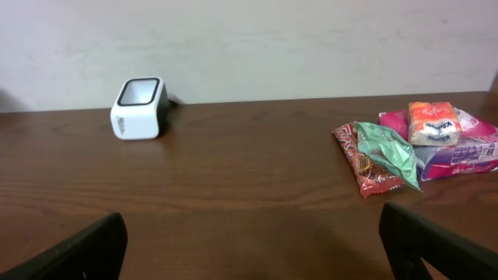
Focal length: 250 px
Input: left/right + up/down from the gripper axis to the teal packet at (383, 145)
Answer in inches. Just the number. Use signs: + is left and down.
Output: -7.3, 3.2
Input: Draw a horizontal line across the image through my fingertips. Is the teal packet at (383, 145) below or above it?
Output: above
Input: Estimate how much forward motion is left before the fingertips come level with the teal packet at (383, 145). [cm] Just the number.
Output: 24.2
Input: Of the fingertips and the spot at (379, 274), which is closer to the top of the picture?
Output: the fingertips
